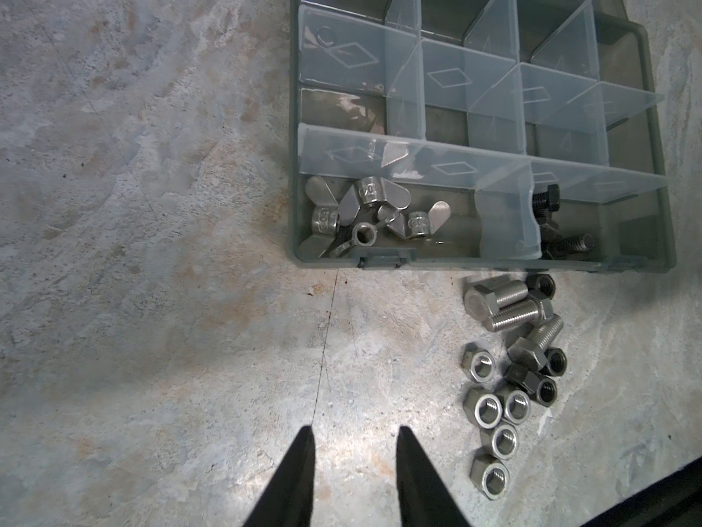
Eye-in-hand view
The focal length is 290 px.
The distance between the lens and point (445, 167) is 20.1 cm.
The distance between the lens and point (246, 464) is 18.1 cm.
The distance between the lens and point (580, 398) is 25.0 cm.
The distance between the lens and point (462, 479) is 21.4 cm.
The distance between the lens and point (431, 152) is 18.1 cm.
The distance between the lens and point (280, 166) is 20.9 cm.
